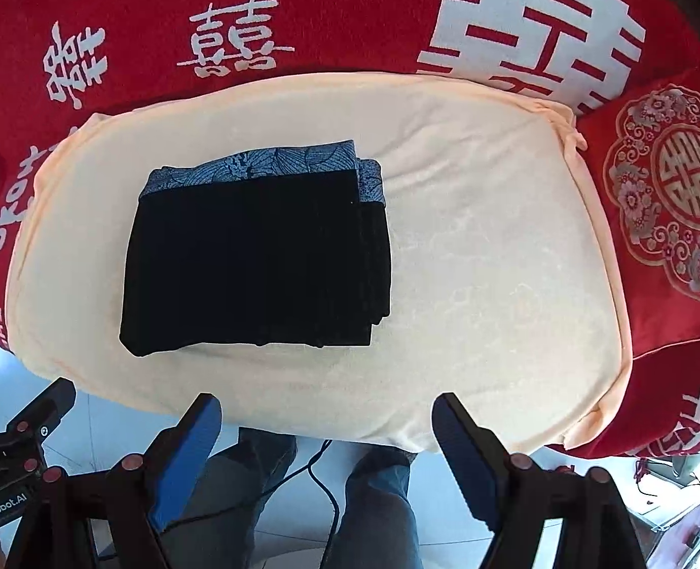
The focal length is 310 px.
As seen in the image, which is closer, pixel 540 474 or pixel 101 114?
pixel 540 474

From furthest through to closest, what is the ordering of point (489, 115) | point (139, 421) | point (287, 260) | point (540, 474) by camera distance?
point (139, 421)
point (489, 115)
point (287, 260)
point (540, 474)

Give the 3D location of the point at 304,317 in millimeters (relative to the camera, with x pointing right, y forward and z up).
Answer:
(-39, 269, -28)

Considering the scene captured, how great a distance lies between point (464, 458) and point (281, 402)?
0.297 m

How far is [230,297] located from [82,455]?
46.73 inches

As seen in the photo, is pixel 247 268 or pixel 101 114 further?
pixel 101 114

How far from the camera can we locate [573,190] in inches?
14.71

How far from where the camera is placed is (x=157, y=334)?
28.1 cm

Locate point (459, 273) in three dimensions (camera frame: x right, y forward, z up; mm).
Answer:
(125, 341, 14)

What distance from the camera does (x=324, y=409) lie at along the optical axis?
339 millimetres

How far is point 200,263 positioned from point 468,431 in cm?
27.9

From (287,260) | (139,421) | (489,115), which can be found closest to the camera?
(287,260)

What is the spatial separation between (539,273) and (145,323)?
1.516ft

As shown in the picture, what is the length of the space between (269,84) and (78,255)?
424mm

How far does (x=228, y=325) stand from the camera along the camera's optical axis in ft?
0.894

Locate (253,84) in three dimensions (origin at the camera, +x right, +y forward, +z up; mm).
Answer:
(-151, 422, 334)

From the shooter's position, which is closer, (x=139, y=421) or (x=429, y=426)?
(x=429, y=426)

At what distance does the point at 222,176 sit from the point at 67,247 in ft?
1.186

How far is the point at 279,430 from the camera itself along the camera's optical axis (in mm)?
357

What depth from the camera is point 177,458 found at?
0.069 metres

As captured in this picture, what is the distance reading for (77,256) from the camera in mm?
372

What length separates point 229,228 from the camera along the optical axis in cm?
28.8

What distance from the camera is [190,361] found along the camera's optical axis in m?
0.346
